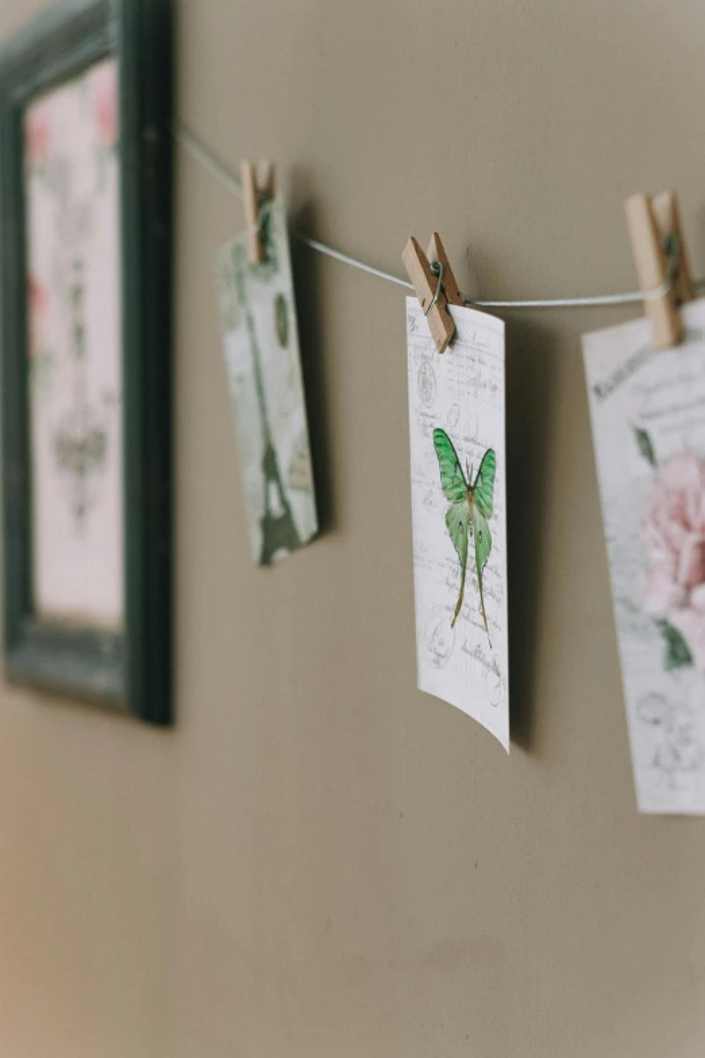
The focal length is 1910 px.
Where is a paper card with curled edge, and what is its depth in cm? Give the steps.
Pixel: (459, 516)
Endpoints: (451, 310), (476, 719)
Span in pixels = sqrt((476 - 451)**2 + (719 - 310)**2) = 410 px
Physical span ~ 13.7 cm
Depth = focal length * physical span / span in pixels = 1910 * 13.7 / 410 = 63.8 cm
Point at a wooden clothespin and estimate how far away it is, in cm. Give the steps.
Pixel: (661, 262)
Endpoints: (647, 195), (673, 345)
Span in pixels = sqrt((673 - 647)**2 + (345 - 195)**2) = 152 px
Physical span ~ 4.4 cm
Depth = focal length * physical span / span in pixels = 1910 * 4.4 / 152 = 55.3 cm
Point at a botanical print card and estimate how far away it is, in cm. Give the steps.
Pixel: (76, 347)
Endpoints: (72, 80), (76, 623)
Span in pixels = sqrt((76 - 72)**2 + (623 - 80)**2) = 543 px
Physical span ~ 26.6 cm
Depth = focal length * physical span / span in pixels = 1910 * 26.6 / 543 = 93.6 cm
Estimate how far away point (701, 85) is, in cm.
56.9
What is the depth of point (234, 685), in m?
0.806
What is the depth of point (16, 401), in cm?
100.3
